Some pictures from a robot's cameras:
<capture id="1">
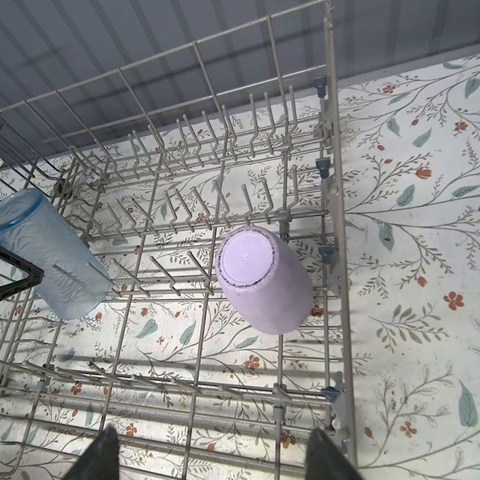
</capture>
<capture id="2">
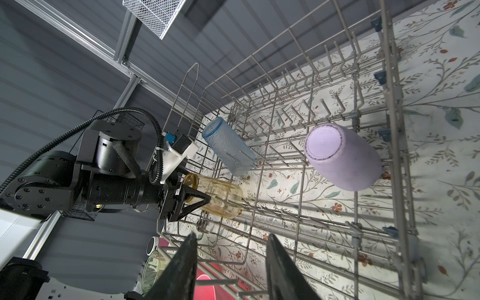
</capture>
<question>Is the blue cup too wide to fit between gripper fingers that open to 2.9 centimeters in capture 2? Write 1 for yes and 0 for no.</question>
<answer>1</answer>
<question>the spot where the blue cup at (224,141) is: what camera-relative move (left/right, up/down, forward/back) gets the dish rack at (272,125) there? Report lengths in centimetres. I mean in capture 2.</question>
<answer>14.4 centimeters to the left, 4.8 centimeters down, 11.8 centimeters back</answer>
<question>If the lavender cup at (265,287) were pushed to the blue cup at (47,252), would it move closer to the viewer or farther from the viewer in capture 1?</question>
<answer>farther</answer>
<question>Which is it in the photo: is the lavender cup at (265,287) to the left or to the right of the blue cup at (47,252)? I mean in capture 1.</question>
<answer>right</answer>
